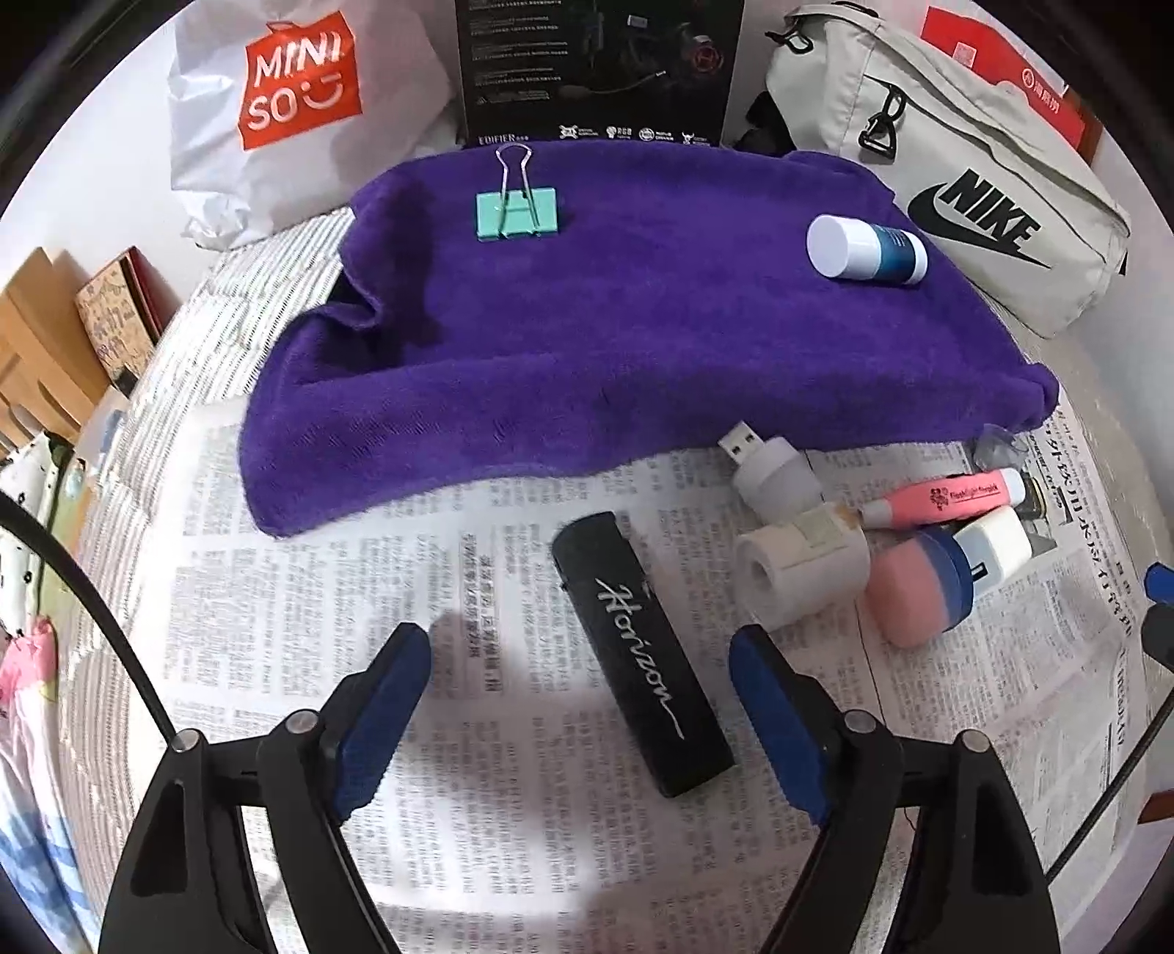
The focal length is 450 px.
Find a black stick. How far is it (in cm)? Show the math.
Pixel: (642, 652)
Opposite edges: (602, 670), (676, 635)
Size in pixels = √((676 - 602)² + (670 - 635)²) = 82 px
Real size ≈ 2.1 cm
Depth = focal length × real size / size in pixels = 450 × 2.1 / 82 = 11.5 cm
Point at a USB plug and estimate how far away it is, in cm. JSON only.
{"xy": [771, 470], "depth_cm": 12.4}
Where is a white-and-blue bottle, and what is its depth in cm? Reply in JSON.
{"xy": [866, 249], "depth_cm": 17.1}
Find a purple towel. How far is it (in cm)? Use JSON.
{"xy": [624, 352], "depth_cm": 12.0}
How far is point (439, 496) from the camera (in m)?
0.141
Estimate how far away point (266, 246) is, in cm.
23.3
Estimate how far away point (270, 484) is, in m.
0.123
